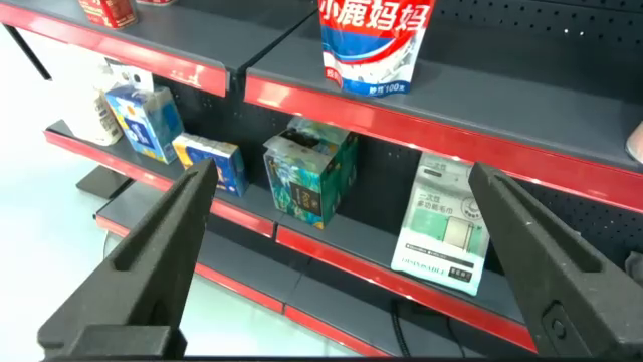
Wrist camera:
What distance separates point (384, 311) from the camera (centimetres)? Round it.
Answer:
About 96 centimetres
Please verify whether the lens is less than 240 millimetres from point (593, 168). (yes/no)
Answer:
No
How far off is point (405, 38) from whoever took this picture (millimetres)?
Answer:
About 383 millimetres
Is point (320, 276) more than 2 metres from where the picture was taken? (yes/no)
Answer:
No
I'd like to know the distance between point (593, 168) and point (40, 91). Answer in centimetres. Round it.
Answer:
About 250 centimetres
